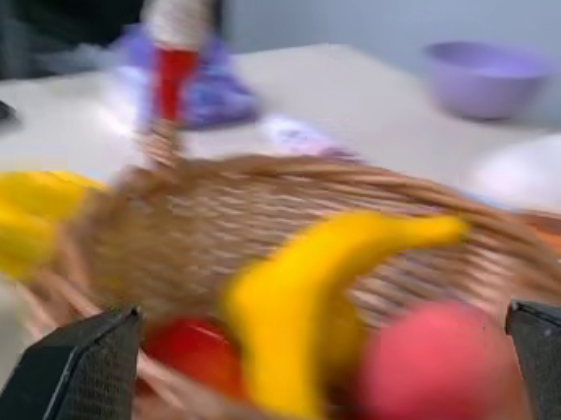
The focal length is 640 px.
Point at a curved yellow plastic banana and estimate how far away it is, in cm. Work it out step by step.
Pixel: (278, 308)
Endpoints: (247, 389), (381, 214)
Size in the image = sqrt((381 - 247)^2 + (389 - 214)^2) = 220 px
Actual size ≈ 8.8 cm
Distance = focal length * actual size / size in the image = 640 * 8.8 / 220 = 25.6 cm
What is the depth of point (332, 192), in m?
0.301
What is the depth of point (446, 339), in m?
0.250
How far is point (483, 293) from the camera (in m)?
0.273
